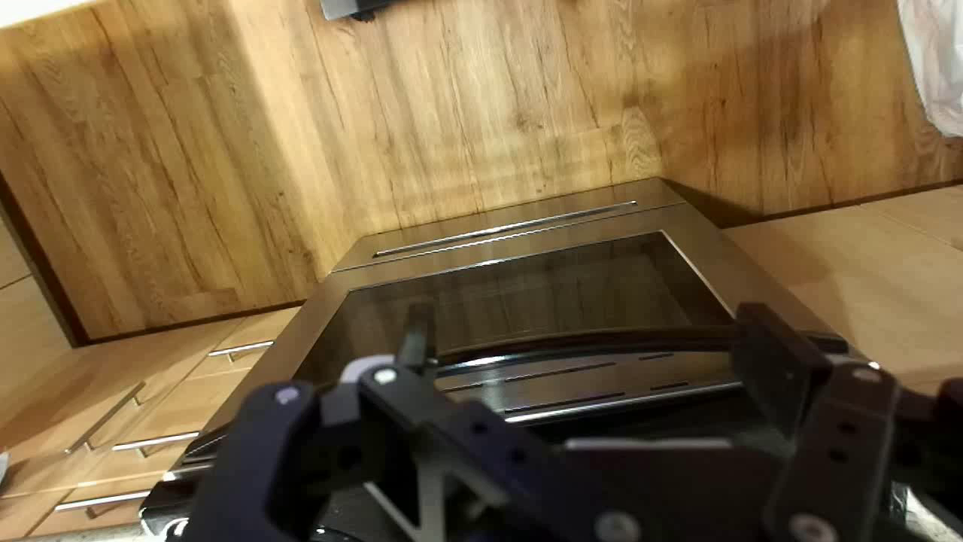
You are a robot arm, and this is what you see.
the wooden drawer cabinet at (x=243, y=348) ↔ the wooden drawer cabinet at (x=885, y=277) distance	1.27 metres
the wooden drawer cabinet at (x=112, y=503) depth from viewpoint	0.77 metres
